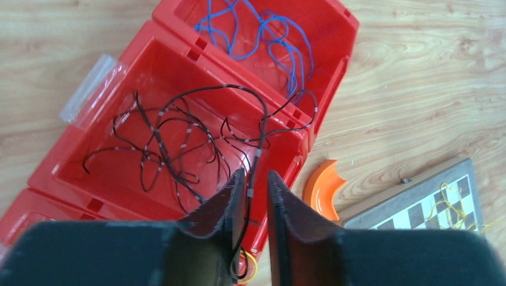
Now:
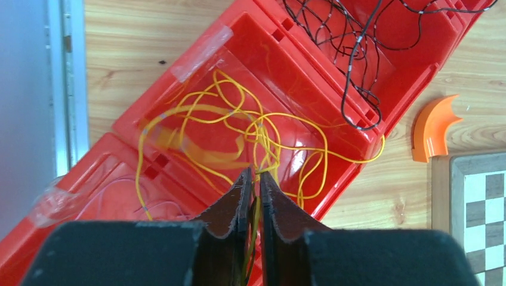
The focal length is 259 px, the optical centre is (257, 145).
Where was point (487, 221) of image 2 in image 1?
hidden
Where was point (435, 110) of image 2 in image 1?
[319, 179]
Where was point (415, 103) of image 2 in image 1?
[300, 175]
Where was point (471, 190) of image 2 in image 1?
hidden
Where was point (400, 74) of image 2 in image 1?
[273, 162]
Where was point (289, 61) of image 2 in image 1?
hidden
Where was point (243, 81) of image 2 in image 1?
hidden
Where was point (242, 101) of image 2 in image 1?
hidden
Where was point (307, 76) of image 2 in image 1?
hidden
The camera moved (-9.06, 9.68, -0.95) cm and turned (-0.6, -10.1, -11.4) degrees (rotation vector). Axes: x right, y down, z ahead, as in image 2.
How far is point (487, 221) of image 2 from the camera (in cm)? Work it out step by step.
Match in image 1: hidden, so can't triangulate
Depth ≈ 30.8 cm
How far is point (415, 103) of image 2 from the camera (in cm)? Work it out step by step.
Match in image 1: (300, 175)
Lens distortion: small
Without the rotation = (300, 175) rotated by (0.6, 10.1, 11.4) degrees = (341, 186)
Parallax in y = 186 − 103 = 83 px
Pixels from centre = 186 − 145 = 41 px
Depth = (focal length × move down − pixels from centre × move ahead) ÷ parallax = (259 × 9.68 − 41 × (-0.95)) ÷ 83 = (2507.12 − (-38.95)) ÷ 83 = 2546.07 ÷ 83 = 30.7 cm
